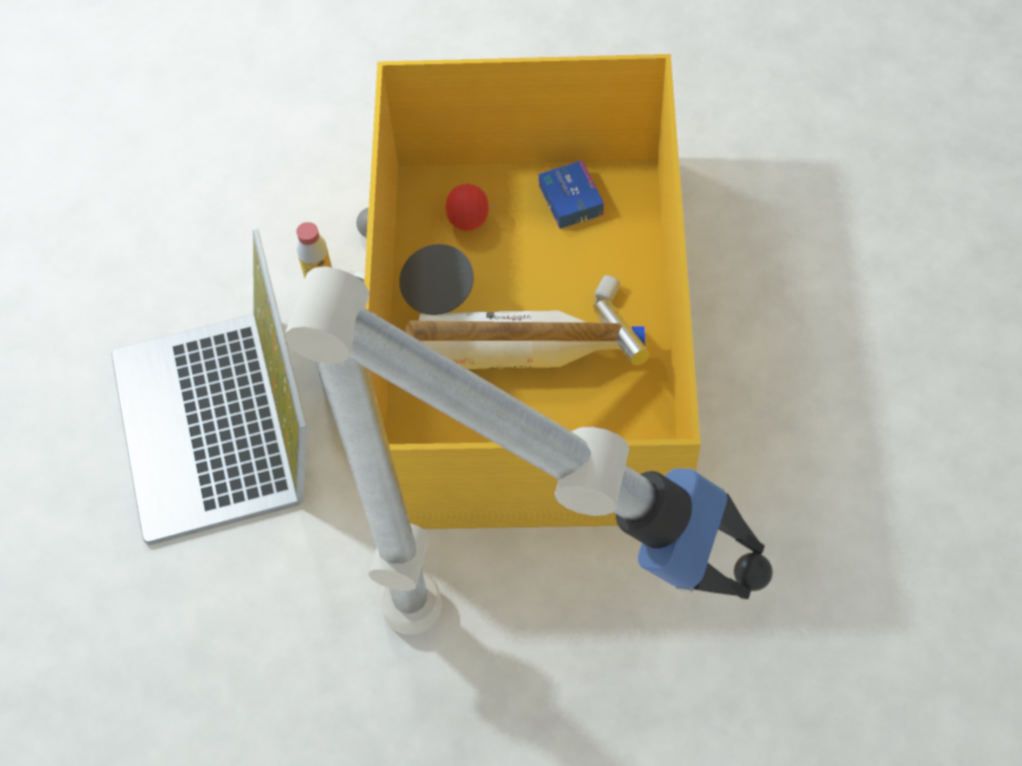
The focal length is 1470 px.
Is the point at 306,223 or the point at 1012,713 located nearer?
the point at 1012,713

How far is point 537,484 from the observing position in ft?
5.82

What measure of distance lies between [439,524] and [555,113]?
621mm

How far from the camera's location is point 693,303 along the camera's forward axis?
204.5cm

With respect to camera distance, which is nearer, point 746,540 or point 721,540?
point 746,540

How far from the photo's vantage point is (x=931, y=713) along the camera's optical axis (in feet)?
5.71

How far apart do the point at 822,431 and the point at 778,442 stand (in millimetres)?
61

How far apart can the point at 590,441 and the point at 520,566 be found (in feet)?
1.79

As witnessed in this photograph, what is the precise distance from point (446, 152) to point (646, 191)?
299mm

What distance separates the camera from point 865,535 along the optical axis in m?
1.86

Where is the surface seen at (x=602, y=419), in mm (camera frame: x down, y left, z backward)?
(49, -122, -1954)

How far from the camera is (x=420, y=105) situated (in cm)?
206.7

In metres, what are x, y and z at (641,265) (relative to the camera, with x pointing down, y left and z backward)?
(-0.166, -0.185, -2.077)

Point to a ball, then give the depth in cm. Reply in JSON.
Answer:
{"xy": [753, 571], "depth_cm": 148.3}

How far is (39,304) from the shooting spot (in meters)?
2.08

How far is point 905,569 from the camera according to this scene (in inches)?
72.21

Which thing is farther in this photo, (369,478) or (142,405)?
(142,405)

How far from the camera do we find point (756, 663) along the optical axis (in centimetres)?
177.9

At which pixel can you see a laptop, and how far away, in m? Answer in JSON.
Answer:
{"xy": [214, 420], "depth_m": 1.963}
